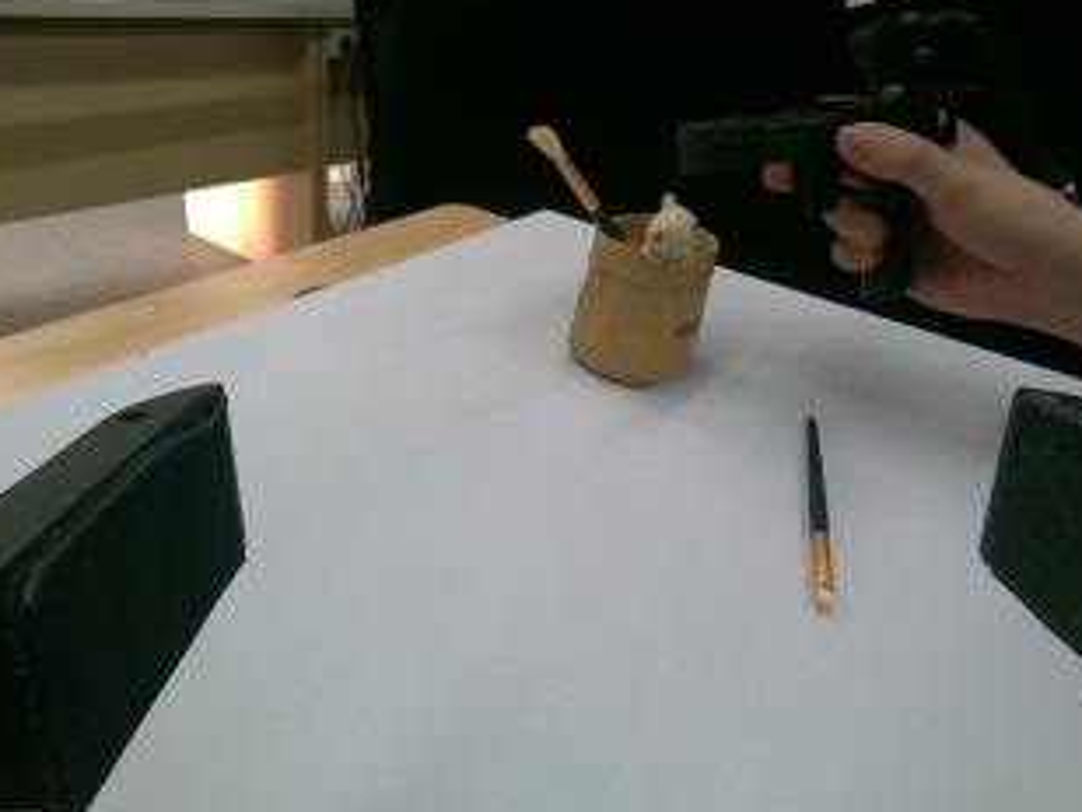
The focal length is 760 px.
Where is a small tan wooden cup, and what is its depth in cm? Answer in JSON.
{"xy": [642, 299], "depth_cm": 41.3}
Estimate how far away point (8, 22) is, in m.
1.280
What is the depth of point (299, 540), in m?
0.300
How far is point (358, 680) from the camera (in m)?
0.249
